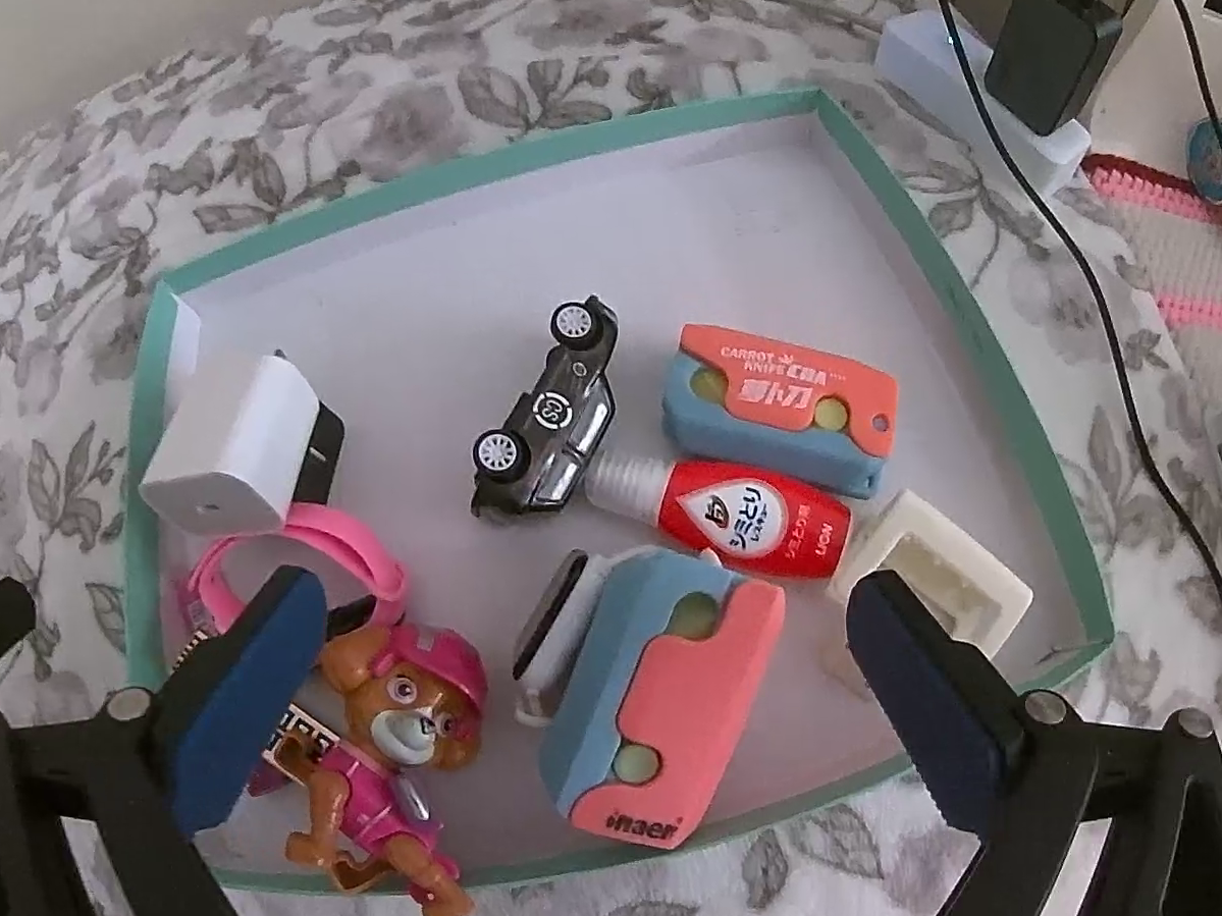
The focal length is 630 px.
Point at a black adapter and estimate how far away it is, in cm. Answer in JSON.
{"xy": [1059, 35], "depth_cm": 16.6}
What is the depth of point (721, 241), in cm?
22.6
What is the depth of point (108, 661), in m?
0.18
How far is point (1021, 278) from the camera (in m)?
0.21
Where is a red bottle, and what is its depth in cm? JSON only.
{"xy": [764, 523], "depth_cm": 15.9}
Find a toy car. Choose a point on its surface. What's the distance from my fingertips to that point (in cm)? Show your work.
Where the fingertips would meet: at (585, 561), depth: about 12.9 cm
Toy car: at (527, 463), depth: about 16.3 cm
Ahead = object depth - fingertip depth = 16.3 - 12.9 = 3.4 cm
Right of the fingertips: about -1.5 cm
Down from the fingertips: about -1.7 cm
Straight-line distance = sqrt(ahead^2 + right^2 + down^2) = sqrt(3.4^2 + (-1.5)^2 + (-1.7)^2) = 4.1 cm
